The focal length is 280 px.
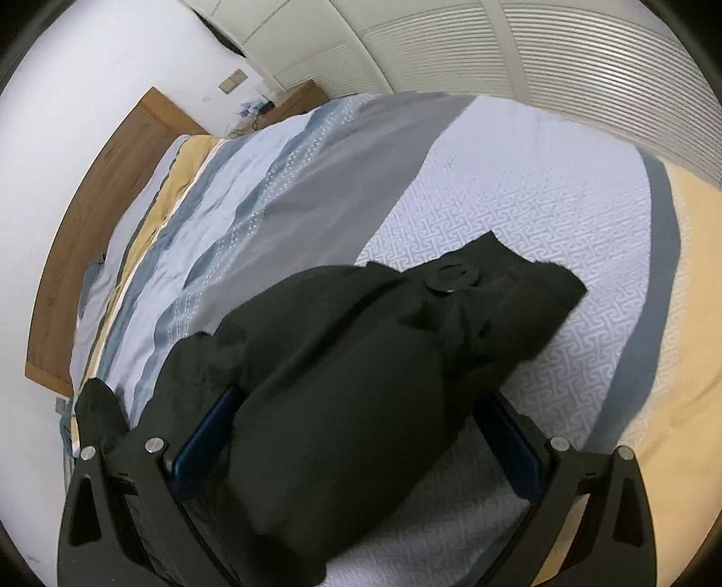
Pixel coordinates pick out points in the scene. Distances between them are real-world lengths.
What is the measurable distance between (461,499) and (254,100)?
163.3cm

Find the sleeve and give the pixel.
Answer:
[361,384]

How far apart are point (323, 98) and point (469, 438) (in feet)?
4.421

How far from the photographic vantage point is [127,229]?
78.5 centimetres

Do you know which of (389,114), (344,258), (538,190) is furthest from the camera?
(389,114)

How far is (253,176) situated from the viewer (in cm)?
35.6

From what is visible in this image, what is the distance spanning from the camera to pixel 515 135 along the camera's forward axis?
0.152 meters

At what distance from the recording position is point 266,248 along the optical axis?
236 mm

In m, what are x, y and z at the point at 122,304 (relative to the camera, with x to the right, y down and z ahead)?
(-0.785, 0.002, 0.675)

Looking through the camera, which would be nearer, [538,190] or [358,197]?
[538,190]

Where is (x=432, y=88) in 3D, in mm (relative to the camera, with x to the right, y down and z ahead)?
(249, -732, 711)

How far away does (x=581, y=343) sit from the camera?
88 mm

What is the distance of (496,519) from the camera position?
74 mm

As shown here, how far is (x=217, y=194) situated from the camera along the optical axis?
44.0 cm

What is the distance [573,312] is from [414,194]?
4.89 inches

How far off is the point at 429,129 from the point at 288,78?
4.344 ft

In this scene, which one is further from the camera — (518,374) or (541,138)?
(541,138)

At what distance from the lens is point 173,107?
2.675 ft
